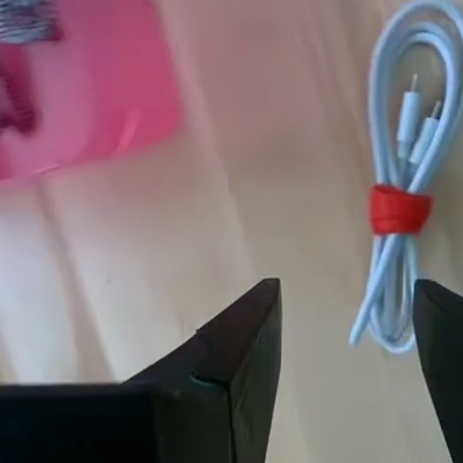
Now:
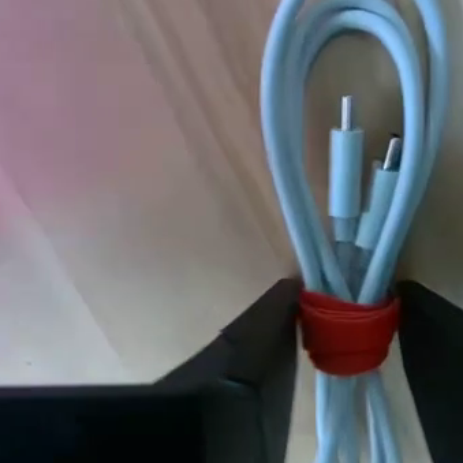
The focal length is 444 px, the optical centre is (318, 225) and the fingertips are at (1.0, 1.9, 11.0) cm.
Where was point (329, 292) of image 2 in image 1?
[390, 185]
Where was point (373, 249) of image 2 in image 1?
[419, 164]
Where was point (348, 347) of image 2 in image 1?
[397, 213]
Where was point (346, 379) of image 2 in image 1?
[393, 236]
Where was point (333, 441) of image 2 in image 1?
[380, 278]
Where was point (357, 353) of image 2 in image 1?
[402, 218]
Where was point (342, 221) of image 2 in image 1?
[403, 145]
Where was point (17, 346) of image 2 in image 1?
[180, 230]
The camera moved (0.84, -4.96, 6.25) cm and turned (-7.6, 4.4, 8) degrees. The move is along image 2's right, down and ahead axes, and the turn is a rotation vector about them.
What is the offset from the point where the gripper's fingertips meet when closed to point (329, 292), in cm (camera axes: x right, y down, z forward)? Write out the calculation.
In image 1: (390, 185)
Lens distortion: small
Corrected for the turn = (390, 185) rotated by (7.6, -4.4, -8) degrees = (346, 118)
Shift in y = 118 − 292 = -174 px
Pixels from centre = 118 − 225 = -107 px
Depth = (focal length × move down − pixels from centre × move ahead) ÷ shift = (444 × (-4.96) − (-107) × 6.25) ÷ (-174) = (-2202.24 − (-668.75)) ÷ (-174) = -1533.49 ÷ (-174) = 8.8 cm
Right of the camera = (x − centre x) × depth ÷ focal length = (329 − 318) × 8.8 ÷ 444 = 0.2 cm
Down from the camera = (y − centre y) × depth ÷ focal length = (292 − 225) × 8.8 ÷ 444 = 1.3 cm
From the fingertips = (right, down, depth) − fingertips = (0.2, 1.3, 8.8) − (1.0, 1.9, 11.0) = (-0.8, -0.6, -2.2) cm
Is that point where the fingertips would close? maybe
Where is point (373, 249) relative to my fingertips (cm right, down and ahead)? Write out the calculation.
In image 1: (419, 164)
Lens distortion: small
Corrected for the turn = (419, 164) rotated by (7.6, -4.4, -8) degrees = (372, 92)
Shift in y = 92 − 249 = -157 px
Pixels from centre = 92 − 225 = -133 px
Depth = (focal length × move down − pixels from centre × move ahead) ÷ shift = (444 × (-4.96) − (-133) × 6.25) ÷ (-157) = (-2202.24 − (-831.25)) ÷ (-157) = -1370.99 ÷ (-157) = 8.7 cm
Right of the camera = (x − centre x) × depth ÷ focal length = (373 − 318) × 8.7 ÷ 444 = 1.1 cm
Down from the camera = (y − centre y) × depth ÷ focal length = (249 − 225) × 8.7 ÷ 444 = 0.5 cm
From the fingertips = (right, down, depth) − fingertips = (1.1, 0.5, 8.7) − (1.0, 1.9, 11.0) = (0.1, -1.4, -2.3) cm
Is that point where the fingertips would close? no
